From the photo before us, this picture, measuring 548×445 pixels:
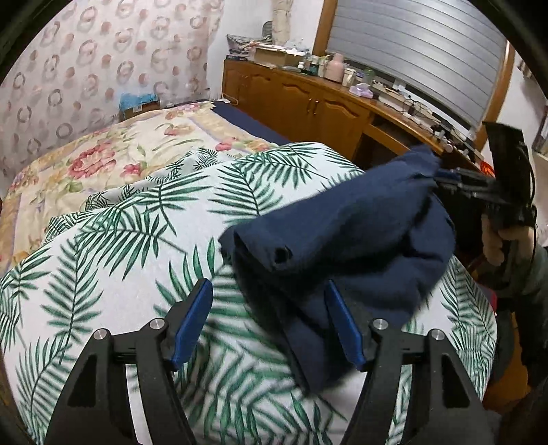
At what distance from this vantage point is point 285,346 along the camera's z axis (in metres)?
0.137

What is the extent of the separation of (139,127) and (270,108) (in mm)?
1040

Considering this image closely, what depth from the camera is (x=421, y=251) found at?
0.479 feet

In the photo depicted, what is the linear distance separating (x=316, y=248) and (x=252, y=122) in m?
1.076

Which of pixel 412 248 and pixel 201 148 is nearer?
pixel 412 248

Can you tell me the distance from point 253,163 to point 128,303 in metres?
0.219

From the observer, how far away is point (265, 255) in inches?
5.14

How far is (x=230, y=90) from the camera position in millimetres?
1703

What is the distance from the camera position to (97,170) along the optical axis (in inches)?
23.73

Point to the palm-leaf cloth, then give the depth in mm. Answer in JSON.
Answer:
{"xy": [113, 260], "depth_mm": 152}

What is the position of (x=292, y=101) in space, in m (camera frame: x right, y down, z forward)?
(0.175, -0.938, 1.323)

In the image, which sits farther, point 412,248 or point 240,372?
point 412,248

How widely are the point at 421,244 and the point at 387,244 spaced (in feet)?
0.150

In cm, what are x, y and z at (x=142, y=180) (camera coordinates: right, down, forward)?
(-35.0, -13.8, 50.2)

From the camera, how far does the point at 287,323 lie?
12.9 cm

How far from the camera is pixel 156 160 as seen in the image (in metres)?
0.681

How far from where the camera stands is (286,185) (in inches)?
9.93

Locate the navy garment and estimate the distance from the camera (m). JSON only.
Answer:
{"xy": [346, 239], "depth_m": 0.134}

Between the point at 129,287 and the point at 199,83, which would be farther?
the point at 199,83
